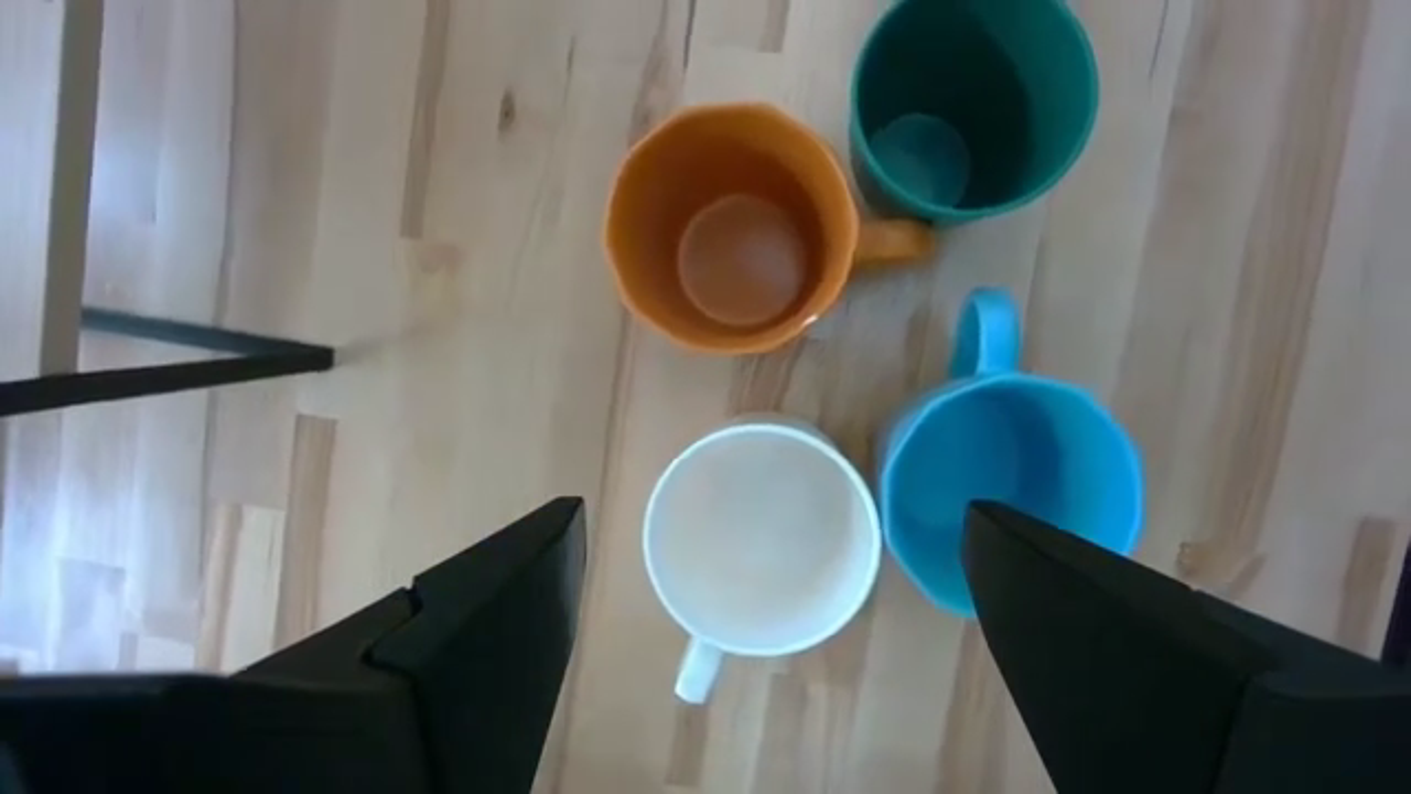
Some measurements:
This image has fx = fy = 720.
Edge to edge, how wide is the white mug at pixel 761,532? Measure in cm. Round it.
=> My estimate is 9 cm.
